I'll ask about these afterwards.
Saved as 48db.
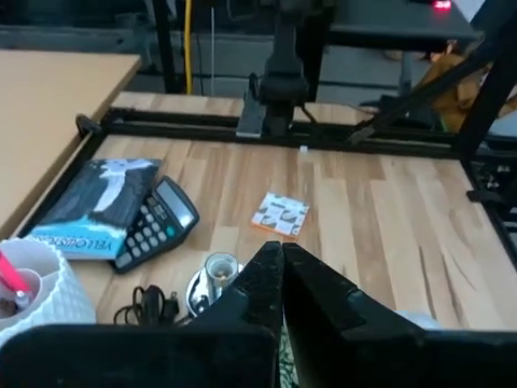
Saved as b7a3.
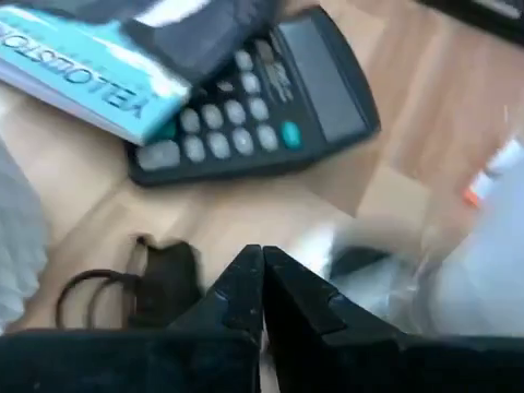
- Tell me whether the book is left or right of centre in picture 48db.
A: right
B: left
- B: left
